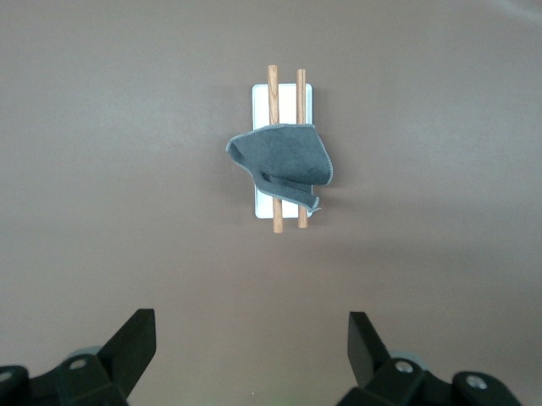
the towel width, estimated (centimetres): 11
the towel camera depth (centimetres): 47
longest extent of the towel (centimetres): 17
